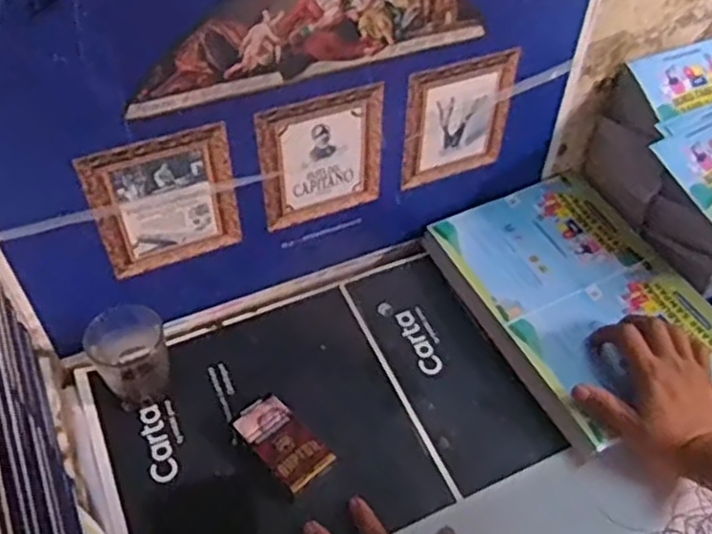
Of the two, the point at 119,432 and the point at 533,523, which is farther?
the point at 119,432

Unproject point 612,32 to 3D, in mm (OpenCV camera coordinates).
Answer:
(261, -238, 721)

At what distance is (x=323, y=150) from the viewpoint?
26.69 inches

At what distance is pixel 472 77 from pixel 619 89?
194 mm

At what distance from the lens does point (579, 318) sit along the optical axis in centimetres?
72.8

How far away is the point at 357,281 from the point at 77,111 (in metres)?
0.344

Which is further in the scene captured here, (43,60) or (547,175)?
(547,175)

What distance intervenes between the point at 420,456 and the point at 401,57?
0.362 m

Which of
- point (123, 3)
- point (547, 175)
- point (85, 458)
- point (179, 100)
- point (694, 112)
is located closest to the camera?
point (123, 3)

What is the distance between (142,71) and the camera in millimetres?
550

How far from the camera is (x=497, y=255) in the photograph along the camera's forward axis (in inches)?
30.58

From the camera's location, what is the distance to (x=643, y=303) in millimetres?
731

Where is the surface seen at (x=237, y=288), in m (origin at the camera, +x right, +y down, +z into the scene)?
(-0.122, 0.022, 0.756)

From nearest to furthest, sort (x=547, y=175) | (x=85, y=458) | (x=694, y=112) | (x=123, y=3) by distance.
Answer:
(x=123, y=3) < (x=85, y=458) < (x=694, y=112) < (x=547, y=175)

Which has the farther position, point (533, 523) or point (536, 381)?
point (536, 381)

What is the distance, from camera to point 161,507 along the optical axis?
634 millimetres

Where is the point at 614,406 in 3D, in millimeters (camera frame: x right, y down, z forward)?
(233, 126, 639)

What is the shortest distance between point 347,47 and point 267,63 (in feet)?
0.236

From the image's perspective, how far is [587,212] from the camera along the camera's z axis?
2.679 ft

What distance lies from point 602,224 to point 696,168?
13.0 cm

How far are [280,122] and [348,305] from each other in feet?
0.722

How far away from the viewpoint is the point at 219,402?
70.1 centimetres

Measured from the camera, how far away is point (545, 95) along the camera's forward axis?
0.755 metres
